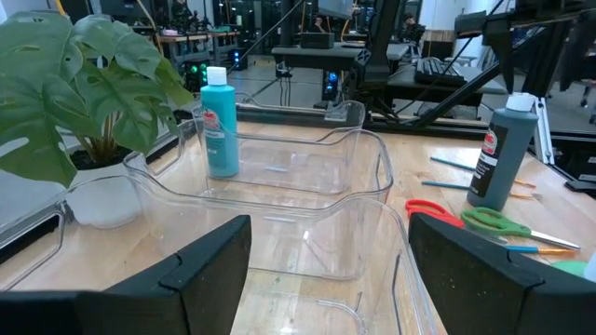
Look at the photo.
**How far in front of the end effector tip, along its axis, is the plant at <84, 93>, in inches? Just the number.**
5.9

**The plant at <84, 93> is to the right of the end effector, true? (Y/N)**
N

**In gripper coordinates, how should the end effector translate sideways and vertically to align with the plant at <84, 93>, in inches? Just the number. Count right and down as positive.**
[-7.2, -1.3]

